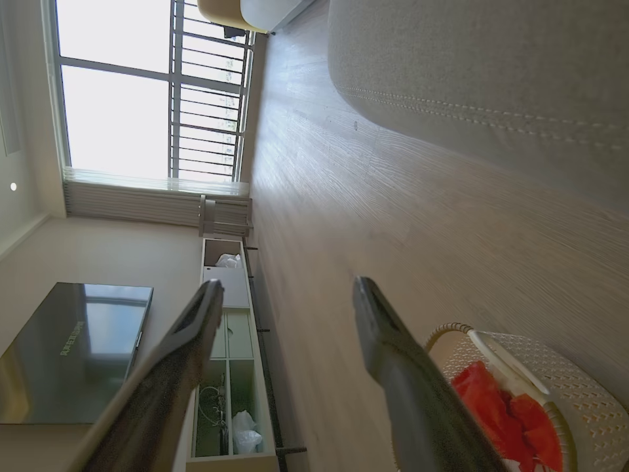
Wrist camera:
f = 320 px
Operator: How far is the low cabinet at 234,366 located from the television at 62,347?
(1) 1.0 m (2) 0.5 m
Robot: (1)
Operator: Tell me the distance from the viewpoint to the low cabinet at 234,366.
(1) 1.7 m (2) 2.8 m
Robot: (1)
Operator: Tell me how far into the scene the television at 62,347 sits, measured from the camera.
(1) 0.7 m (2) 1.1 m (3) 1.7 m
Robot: (3)
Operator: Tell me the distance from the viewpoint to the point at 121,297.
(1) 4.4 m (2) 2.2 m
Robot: (2)
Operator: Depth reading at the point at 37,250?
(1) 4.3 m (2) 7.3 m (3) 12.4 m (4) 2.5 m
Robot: (4)
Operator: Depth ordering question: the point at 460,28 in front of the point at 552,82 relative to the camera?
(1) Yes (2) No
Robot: (2)
